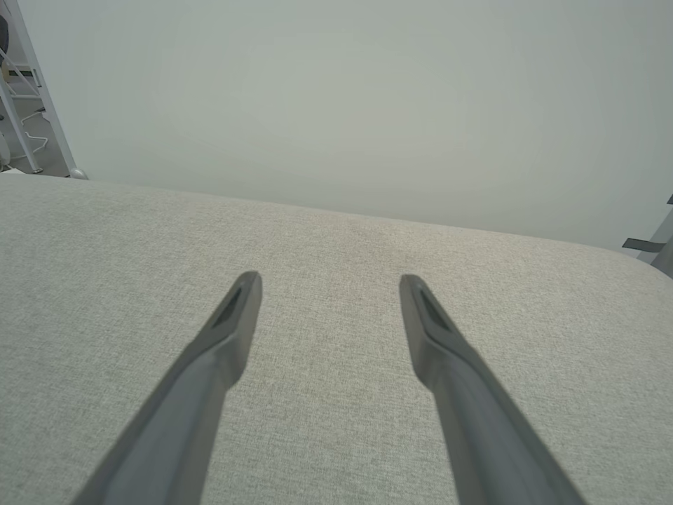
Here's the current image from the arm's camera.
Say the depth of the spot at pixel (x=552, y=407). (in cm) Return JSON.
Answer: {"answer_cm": 23.8}
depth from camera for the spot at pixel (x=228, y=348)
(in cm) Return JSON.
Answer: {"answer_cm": 7.9}
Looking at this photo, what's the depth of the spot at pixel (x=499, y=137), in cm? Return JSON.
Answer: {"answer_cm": 51.5}
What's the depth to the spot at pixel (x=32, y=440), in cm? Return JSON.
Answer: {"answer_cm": 18.3}
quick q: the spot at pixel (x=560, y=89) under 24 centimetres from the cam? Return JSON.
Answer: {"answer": false}
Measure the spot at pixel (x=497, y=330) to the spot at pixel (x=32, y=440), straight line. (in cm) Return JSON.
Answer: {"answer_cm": 32.8}
